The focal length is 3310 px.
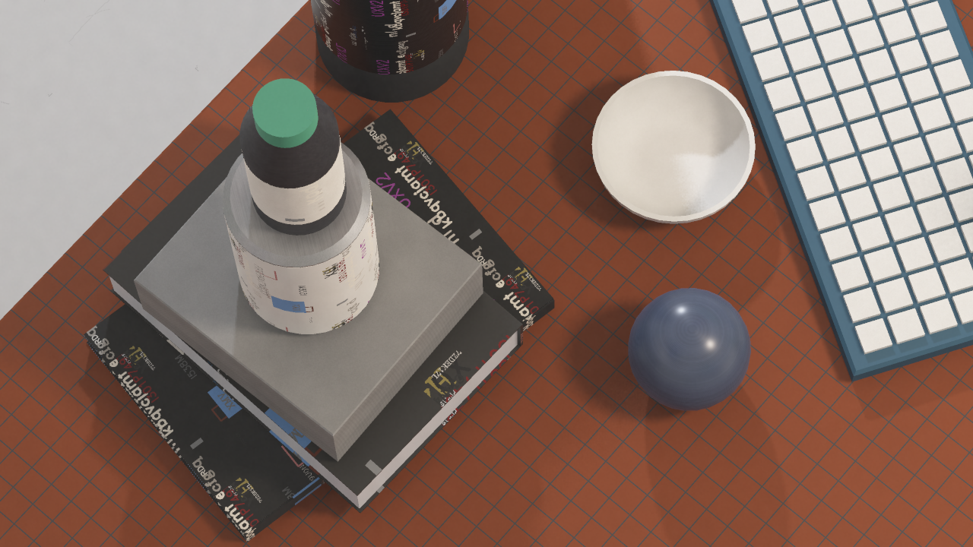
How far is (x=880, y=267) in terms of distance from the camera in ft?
6.007

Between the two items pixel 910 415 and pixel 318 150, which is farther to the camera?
pixel 910 415

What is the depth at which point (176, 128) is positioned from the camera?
8.322ft

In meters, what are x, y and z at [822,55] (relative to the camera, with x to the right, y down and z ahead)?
(0.191, -0.124, 1.879)

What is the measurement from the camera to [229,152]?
182.6 cm

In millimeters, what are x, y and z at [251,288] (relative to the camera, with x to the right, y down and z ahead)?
(-121, 8, 1702)

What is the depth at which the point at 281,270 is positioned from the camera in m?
1.645

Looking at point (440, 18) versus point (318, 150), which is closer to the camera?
point (318, 150)

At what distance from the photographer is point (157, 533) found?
180.1 centimetres

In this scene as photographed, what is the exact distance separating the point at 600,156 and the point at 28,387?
0.342 m

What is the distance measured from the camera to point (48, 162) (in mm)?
2528

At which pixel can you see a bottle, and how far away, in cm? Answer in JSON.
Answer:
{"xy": [293, 158], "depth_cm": 156.3}

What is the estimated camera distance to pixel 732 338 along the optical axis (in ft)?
5.819

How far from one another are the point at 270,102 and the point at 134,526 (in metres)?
0.345

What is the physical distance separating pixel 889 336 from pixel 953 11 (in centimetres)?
20.1

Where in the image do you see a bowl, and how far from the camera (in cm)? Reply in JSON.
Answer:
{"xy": [673, 147], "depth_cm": 187.1}

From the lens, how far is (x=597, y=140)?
1845 mm

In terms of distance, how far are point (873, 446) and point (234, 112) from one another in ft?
1.340

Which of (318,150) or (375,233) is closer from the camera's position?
(318,150)
